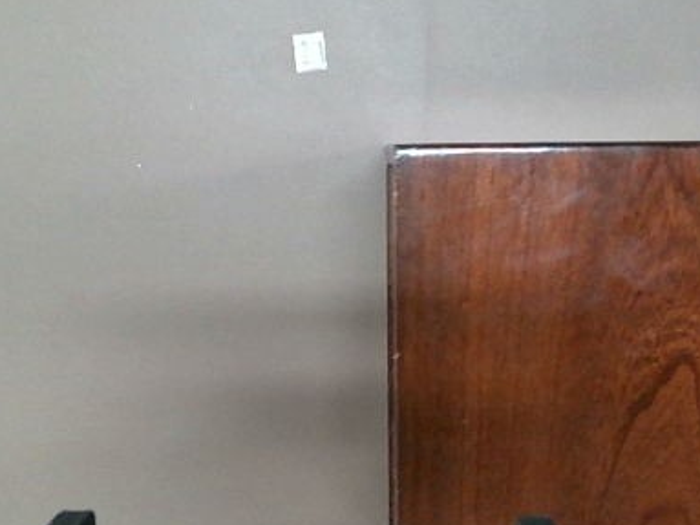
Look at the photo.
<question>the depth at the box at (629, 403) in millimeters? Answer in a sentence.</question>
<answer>Along the camera's viewing axis, the box at (629, 403) is 387mm out.</answer>
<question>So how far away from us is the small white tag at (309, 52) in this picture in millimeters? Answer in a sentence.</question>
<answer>The range from the camera to the small white tag at (309, 52) is 565mm.</answer>
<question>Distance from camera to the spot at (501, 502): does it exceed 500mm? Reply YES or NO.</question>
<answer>NO.</answer>
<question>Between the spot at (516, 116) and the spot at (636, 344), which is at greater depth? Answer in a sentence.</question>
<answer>In this photo, of the spot at (516, 116) and the spot at (636, 344), the more distant one is the spot at (516, 116).</answer>
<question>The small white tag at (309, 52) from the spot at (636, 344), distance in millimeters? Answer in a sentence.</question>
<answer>The real-world distance between the small white tag at (309, 52) and the spot at (636, 344) is approximately 337mm.</answer>
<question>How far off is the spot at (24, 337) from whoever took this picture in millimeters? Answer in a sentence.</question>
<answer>Seen from the camera, the spot at (24, 337) lies at a depth of 606mm.</answer>
